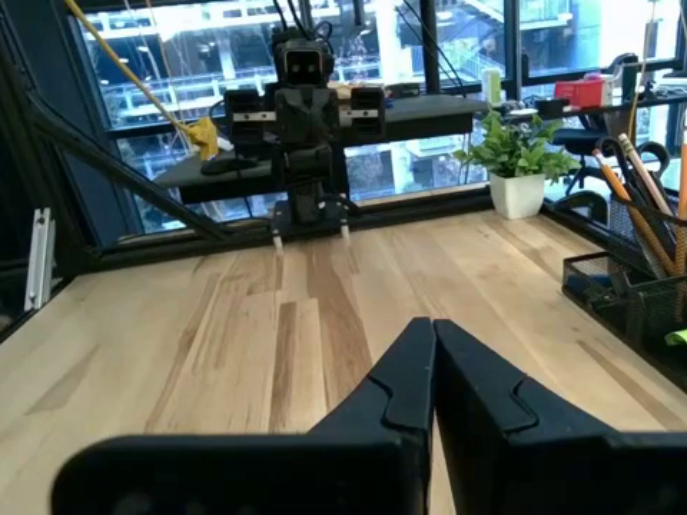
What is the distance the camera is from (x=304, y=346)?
0.457m

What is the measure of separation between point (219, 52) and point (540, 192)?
10.245ft

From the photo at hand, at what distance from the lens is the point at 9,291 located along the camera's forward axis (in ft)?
2.415

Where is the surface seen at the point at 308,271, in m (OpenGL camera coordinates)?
(-0.045, -0.018, -0.632)

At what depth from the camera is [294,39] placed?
1.982 ft

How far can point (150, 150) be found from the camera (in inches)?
146.14

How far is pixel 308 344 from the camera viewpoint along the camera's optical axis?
46.1cm

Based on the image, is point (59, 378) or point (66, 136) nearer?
point (59, 378)

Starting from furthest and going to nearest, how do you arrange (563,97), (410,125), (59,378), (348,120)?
(563,97) > (410,125) > (348,120) > (59,378)

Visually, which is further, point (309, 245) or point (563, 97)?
point (563, 97)

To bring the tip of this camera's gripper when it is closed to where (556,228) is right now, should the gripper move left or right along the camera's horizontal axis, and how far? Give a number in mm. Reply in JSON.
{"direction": "right", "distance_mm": 288}

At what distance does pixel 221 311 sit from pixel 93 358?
0.439 feet

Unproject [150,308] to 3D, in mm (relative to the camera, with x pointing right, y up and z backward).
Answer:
(-236, -63, -598)

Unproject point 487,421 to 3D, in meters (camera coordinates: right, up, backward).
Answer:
(0.020, -0.022, -0.061)

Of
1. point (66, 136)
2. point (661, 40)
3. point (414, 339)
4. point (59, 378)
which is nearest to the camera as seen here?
point (414, 339)

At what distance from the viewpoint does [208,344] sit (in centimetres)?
49.2

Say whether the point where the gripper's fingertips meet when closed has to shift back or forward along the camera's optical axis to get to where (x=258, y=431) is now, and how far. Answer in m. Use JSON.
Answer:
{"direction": "forward", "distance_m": 0.249}

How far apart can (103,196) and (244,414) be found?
110.63 inches

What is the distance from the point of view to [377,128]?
0.604 m

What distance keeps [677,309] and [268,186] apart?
853 mm

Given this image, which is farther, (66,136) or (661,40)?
(661,40)

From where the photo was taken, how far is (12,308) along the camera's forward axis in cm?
66.4

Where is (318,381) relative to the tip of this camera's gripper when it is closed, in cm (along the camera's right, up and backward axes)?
(-4.2, -8.7, -29.4)

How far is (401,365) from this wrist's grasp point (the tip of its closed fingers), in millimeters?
32

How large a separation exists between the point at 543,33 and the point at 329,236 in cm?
348.0

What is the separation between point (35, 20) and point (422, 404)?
4237 millimetres

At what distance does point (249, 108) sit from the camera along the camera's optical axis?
0.561m
